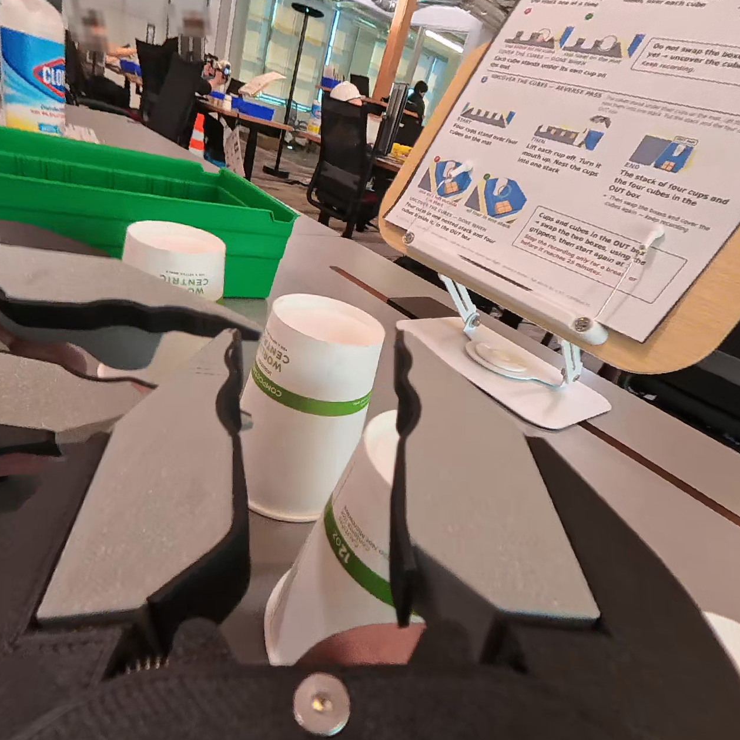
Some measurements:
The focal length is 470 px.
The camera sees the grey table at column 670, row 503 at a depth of 425 millimeters.
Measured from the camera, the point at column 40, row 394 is 140 millimeters away.
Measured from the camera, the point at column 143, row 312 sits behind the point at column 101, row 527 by 103 millimeters.
